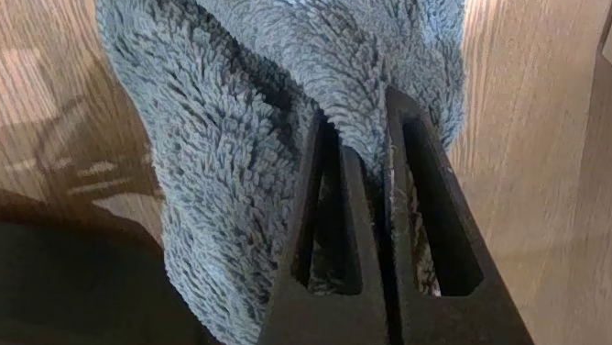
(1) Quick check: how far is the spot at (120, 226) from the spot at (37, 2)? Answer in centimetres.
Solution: 23.1 cm.
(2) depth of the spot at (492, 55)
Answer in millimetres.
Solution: 523 mm.
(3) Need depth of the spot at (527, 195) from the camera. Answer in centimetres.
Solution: 67.6 cm.
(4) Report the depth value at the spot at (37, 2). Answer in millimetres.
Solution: 404 mm.
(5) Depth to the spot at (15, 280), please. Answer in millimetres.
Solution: 451 mm.
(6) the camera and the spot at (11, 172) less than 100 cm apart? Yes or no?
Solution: Yes.
